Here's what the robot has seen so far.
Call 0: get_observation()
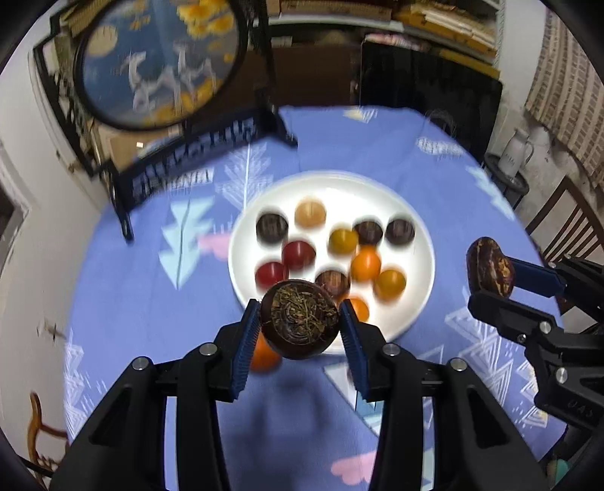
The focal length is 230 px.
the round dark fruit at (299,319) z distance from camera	10 centimetres.
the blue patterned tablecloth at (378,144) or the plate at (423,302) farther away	The blue patterned tablecloth.
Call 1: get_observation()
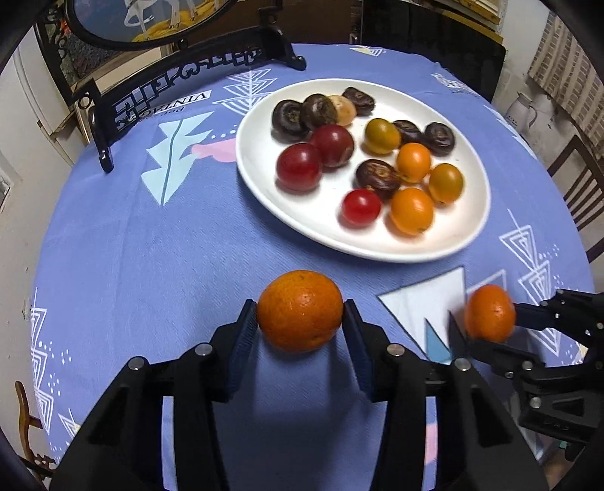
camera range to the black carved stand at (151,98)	27 centimetres.
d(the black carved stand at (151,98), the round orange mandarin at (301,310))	40 centimetres.
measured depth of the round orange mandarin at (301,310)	10 centimetres.
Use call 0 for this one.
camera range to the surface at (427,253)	26 centimetres.
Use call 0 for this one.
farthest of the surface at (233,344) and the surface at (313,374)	The surface at (313,374).
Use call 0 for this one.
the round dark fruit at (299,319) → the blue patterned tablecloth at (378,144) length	47 centimetres.
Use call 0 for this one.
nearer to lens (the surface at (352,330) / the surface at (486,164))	The surface at (352,330).
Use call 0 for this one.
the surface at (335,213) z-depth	33 centimetres.
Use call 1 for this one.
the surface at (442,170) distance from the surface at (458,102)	30 centimetres.
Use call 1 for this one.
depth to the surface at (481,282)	16 centimetres.
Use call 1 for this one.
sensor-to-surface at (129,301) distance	16 centimetres.
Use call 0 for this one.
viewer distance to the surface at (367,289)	27 centimetres.
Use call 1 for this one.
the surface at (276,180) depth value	19 centimetres.
